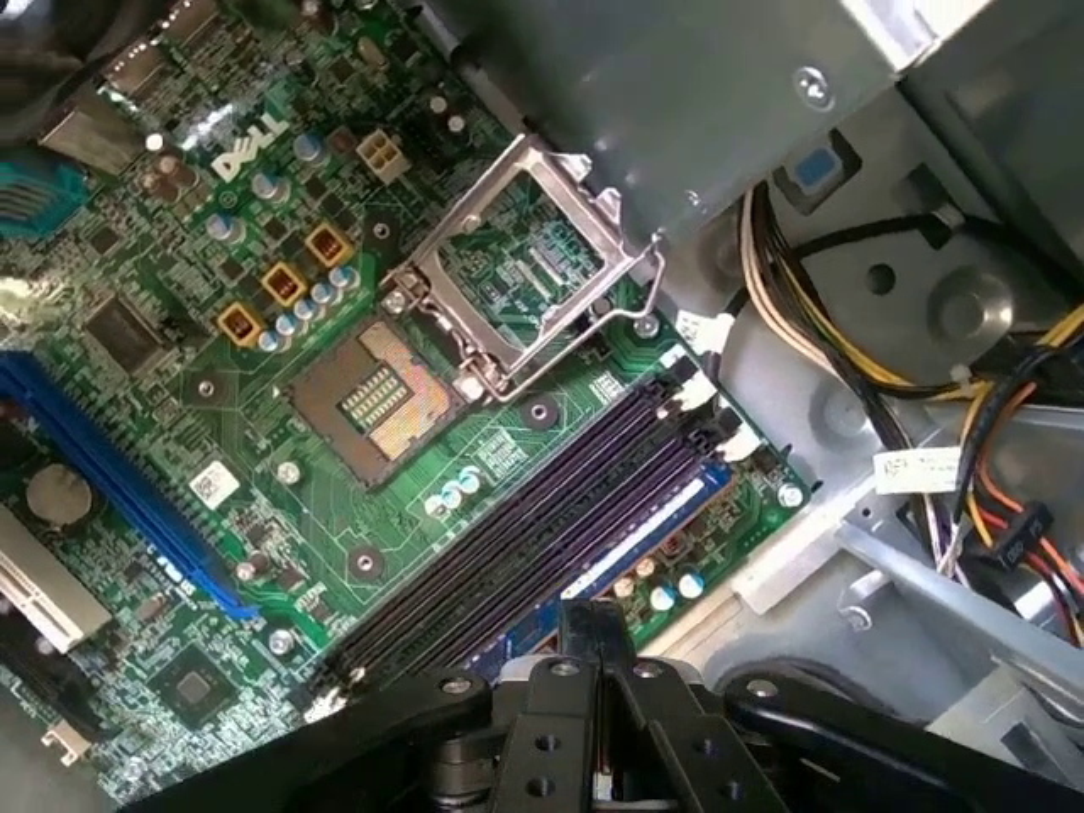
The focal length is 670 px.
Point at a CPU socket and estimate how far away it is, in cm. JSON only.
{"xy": [381, 398], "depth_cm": 21.3}
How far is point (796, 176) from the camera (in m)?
0.218
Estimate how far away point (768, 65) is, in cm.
8.7
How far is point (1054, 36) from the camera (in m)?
0.156
